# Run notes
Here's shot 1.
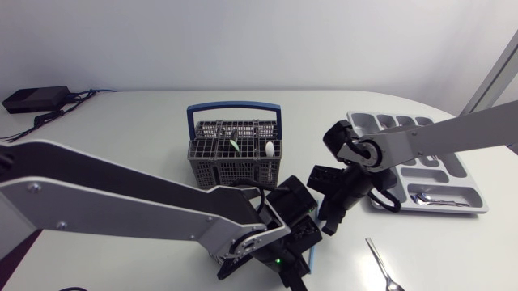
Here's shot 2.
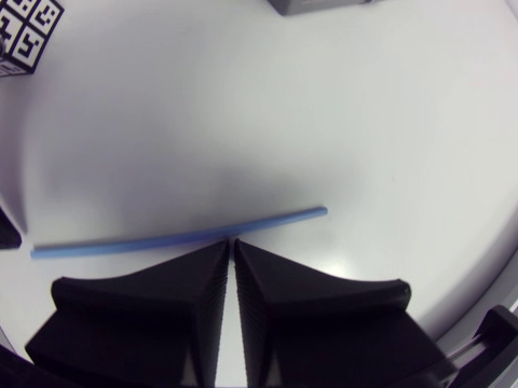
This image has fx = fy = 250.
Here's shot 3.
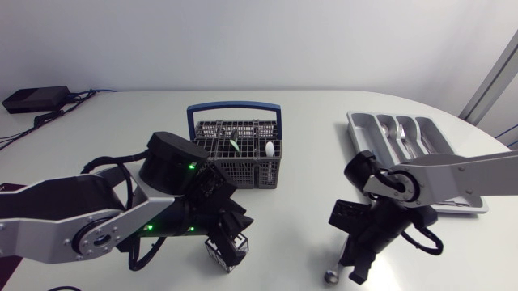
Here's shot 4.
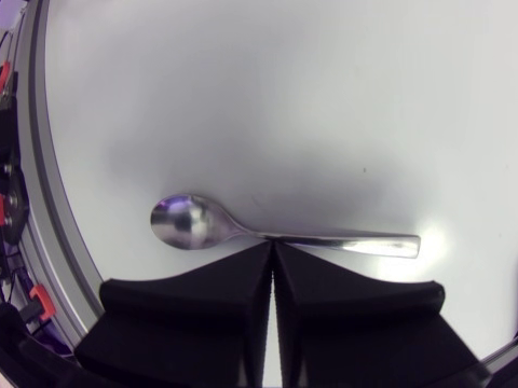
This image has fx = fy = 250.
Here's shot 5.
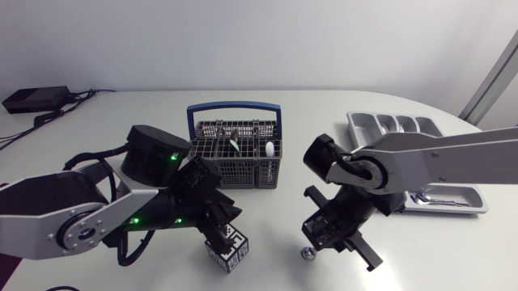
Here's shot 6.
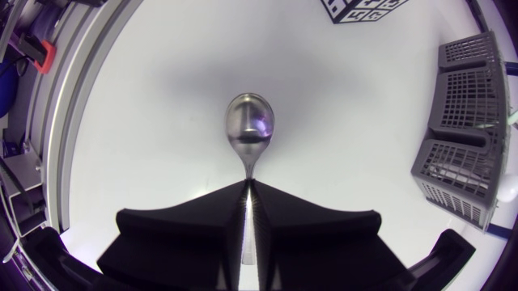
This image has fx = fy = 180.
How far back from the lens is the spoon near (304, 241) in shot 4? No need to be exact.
4 in
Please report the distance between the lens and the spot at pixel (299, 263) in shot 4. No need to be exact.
3 in
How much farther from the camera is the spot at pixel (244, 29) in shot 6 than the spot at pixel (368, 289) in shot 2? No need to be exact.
3 in
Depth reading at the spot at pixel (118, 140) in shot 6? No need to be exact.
5 in
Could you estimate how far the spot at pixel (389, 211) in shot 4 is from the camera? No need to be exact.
4 in
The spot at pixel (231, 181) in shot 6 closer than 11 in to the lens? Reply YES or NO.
YES
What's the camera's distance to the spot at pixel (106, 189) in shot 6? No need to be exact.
5 in
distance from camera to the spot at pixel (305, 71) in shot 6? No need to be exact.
5 in
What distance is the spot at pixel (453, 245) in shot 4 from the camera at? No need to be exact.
4 in
